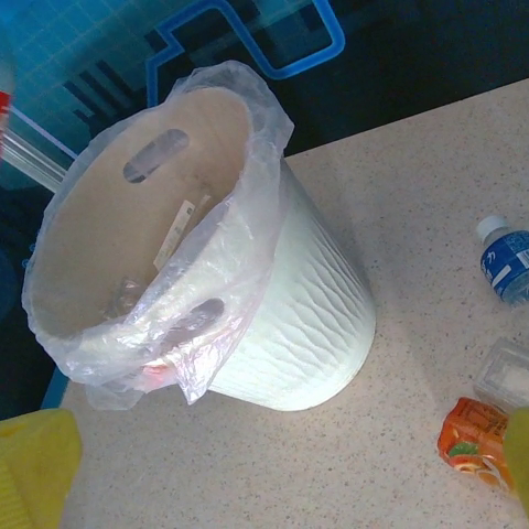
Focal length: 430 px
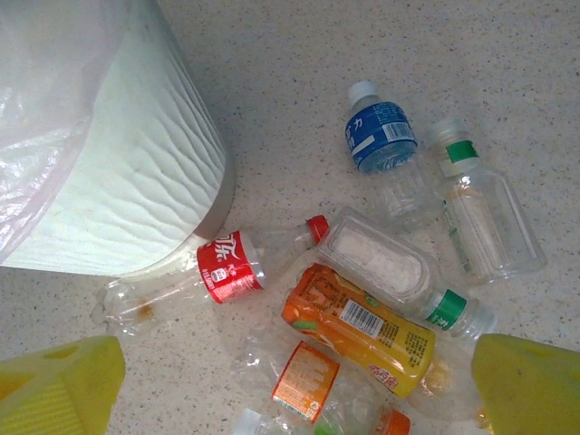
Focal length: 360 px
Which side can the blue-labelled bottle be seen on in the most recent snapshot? Right.
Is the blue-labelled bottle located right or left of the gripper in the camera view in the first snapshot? Right.
